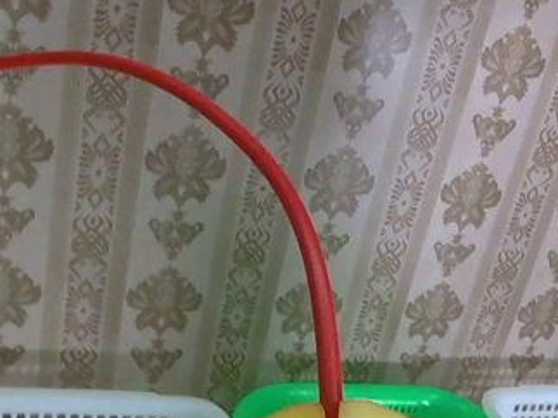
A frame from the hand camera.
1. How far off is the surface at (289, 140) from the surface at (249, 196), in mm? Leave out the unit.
62
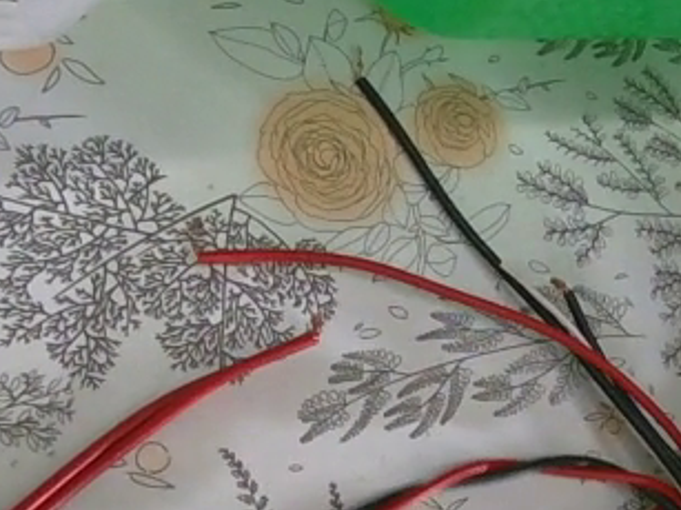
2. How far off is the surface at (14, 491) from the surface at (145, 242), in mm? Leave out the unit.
63
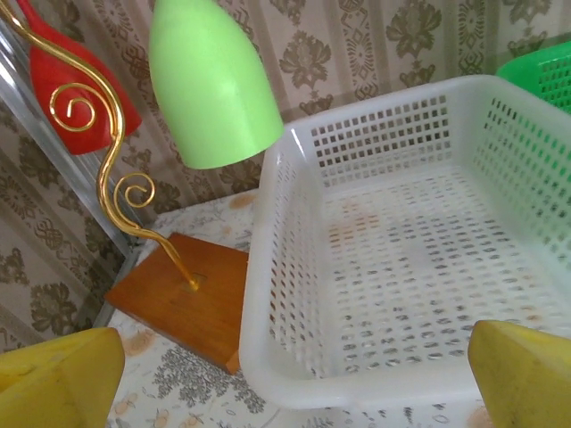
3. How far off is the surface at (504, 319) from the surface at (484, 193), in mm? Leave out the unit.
163
